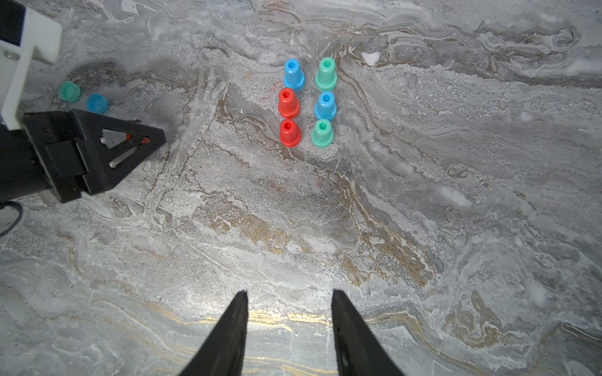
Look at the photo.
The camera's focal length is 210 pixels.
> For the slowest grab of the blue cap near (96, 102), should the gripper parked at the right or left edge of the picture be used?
Right.
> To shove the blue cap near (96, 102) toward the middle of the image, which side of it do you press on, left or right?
Left.
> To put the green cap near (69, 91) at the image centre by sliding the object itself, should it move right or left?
Right.
